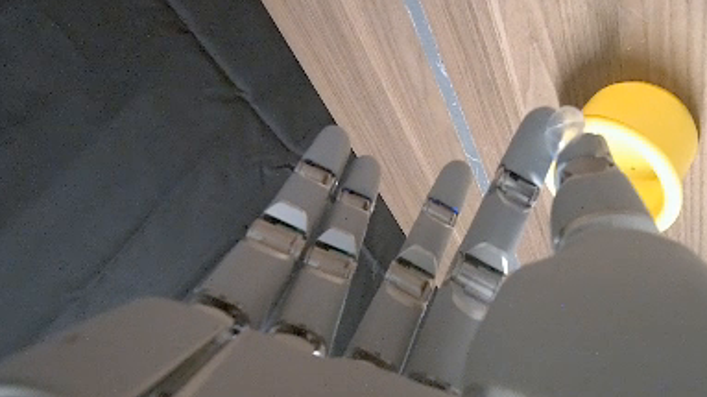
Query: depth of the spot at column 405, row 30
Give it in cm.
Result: 36.2 cm
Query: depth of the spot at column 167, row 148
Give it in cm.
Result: 52.3 cm
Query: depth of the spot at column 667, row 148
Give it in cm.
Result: 19.2 cm
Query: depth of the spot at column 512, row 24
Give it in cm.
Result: 27.2 cm
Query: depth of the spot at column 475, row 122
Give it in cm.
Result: 36.8 cm
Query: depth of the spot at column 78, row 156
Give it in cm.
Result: 48.7 cm
